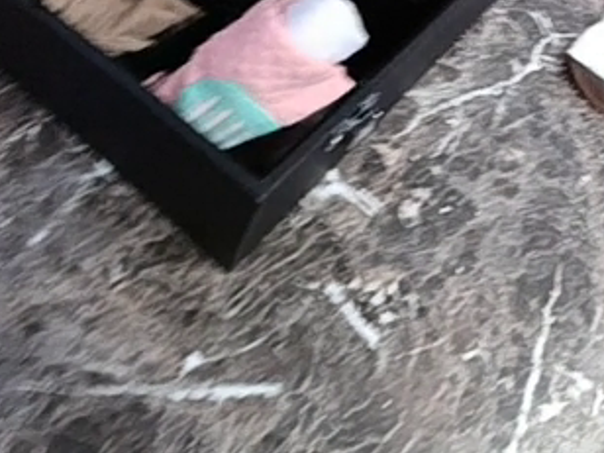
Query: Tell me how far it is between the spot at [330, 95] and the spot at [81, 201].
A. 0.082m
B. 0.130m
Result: B
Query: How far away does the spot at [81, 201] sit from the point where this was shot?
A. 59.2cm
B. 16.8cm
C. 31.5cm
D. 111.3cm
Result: C
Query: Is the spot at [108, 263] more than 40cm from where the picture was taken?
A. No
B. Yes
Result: A
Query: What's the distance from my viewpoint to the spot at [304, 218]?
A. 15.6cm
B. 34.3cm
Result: B
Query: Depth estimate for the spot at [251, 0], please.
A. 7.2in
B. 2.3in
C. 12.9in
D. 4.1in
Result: C
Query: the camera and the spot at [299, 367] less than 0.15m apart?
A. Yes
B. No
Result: B
